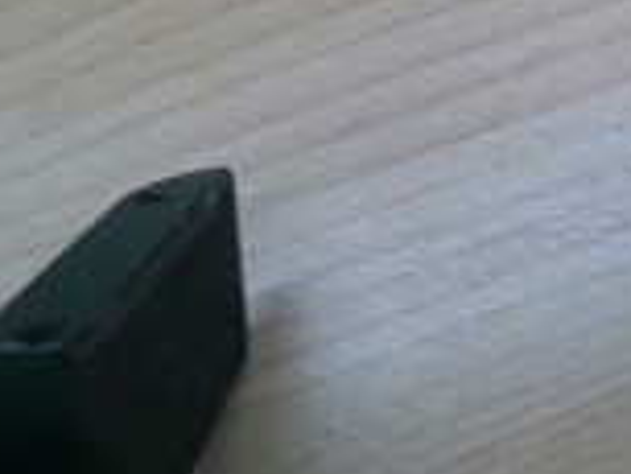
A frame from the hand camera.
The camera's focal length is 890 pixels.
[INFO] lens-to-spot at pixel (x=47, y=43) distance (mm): 132
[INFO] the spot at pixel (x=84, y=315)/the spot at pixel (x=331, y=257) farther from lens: spot at pixel (x=331, y=257)
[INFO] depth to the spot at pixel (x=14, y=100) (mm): 129
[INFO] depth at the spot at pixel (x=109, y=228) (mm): 81
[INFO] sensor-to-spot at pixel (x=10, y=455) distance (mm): 66
